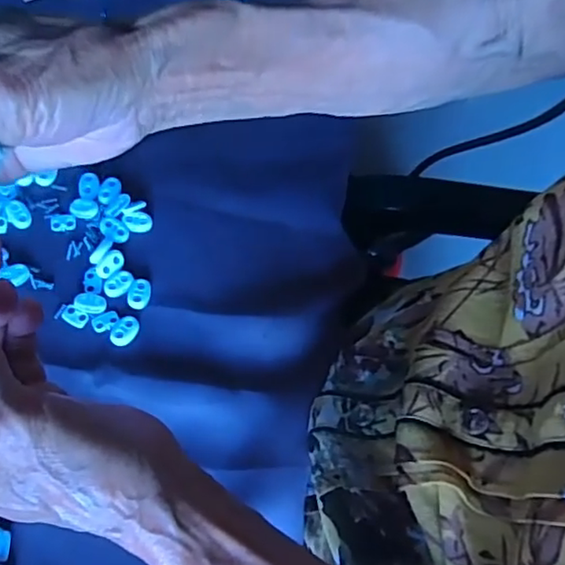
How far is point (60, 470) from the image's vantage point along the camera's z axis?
0.18 metres

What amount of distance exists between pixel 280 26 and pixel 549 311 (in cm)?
17.2

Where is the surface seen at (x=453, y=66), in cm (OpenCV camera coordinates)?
(8.1, -10.6, 34.5)

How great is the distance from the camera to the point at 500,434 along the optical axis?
0.31 meters

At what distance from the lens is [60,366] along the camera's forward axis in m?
0.38

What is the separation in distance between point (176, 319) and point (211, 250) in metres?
0.06

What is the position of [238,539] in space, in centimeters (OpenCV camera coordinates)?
(-1.8, 10.3, 22.7)

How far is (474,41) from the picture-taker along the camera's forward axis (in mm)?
340

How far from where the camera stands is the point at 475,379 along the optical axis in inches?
13.13

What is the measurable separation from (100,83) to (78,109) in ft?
0.04

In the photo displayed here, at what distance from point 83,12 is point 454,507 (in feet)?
1.61

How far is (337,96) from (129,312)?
0.616ft

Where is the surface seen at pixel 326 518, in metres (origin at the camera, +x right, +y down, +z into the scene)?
(0.024, 0.136, 0.338)

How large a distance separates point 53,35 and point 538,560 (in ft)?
0.89

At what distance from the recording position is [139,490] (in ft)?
0.66

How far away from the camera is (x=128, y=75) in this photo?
22.8 cm

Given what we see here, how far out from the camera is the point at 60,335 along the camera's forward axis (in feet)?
1.27

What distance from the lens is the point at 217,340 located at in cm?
40.2
